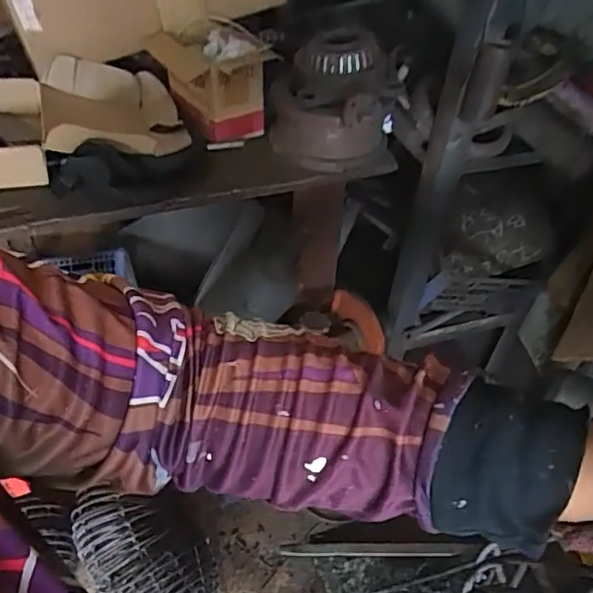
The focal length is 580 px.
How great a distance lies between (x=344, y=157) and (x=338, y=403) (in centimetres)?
89.1

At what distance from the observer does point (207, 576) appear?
3.803 ft

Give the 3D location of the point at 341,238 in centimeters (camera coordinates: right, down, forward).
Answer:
(10.3, -12.9, 143.0)

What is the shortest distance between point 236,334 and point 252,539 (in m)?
1.20

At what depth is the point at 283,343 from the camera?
0.30m

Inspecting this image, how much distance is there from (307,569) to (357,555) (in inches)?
38.27

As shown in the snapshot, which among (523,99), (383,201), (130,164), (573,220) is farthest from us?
(383,201)

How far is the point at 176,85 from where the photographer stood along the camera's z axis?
1.13 meters

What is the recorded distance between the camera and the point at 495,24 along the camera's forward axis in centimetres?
92.9

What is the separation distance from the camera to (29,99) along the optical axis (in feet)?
3.77

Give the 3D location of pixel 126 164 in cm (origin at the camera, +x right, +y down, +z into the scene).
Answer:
(-28.3, -21.3, 99.5)

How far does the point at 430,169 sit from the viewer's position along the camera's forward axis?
1.15m

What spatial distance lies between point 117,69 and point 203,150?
26.1 centimetres

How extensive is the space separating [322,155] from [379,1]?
676mm

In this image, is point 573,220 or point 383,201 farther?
point 383,201

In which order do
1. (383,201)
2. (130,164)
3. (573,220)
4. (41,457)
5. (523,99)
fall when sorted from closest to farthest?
(41,457)
(130,164)
(523,99)
(573,220)
(383,201)

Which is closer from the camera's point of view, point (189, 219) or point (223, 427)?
point (223, 427)

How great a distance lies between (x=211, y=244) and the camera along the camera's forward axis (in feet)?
5.04

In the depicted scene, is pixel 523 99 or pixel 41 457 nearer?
pixel 41 457

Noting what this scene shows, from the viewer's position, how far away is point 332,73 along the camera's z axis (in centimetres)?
105.1

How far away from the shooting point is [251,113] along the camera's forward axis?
1111mm

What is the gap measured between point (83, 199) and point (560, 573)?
88.6cm

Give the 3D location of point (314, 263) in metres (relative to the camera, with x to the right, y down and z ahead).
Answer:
(0.042, -0.076, 1.491)
